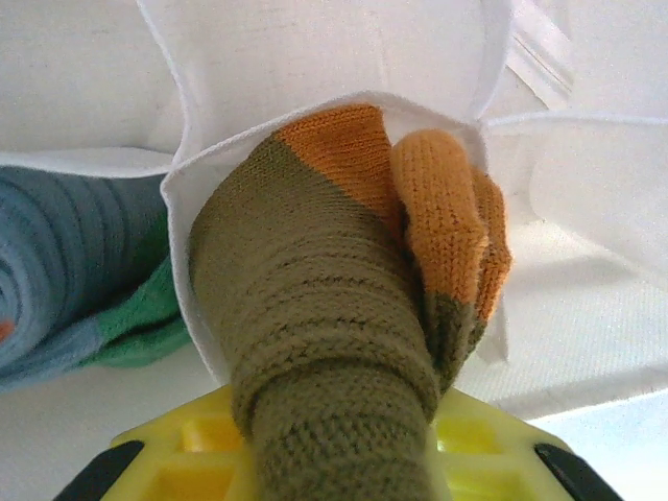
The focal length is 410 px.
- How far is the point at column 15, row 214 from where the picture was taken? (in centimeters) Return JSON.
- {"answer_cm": 8.6}
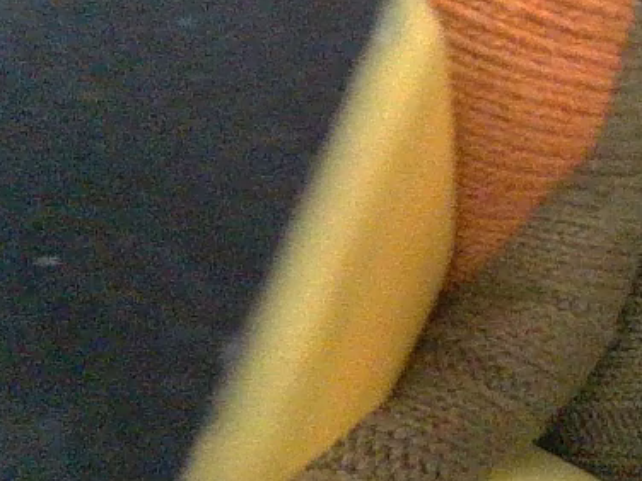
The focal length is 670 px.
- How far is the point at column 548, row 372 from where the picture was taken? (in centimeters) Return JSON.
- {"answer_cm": 7.5}
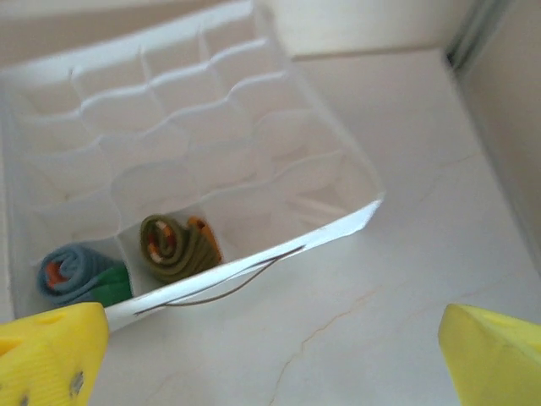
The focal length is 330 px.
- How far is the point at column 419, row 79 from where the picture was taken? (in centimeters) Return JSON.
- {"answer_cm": 49.9}
